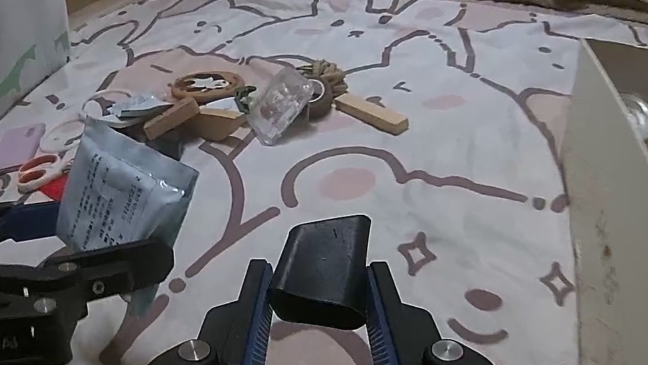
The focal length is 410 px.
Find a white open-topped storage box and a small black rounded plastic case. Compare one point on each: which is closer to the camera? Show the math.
White open-topped storage box: pixel (641, 264), depth ≈ 13.3 cm
Small black rounded plastic case: pixel (324, 272), depth ≈ 10.9 cm
Compare the depths: 10.9 < 13.3
Answer: small black rounded plastic case
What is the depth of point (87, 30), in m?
0.726
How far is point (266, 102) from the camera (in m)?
0.424
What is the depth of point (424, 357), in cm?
7.7
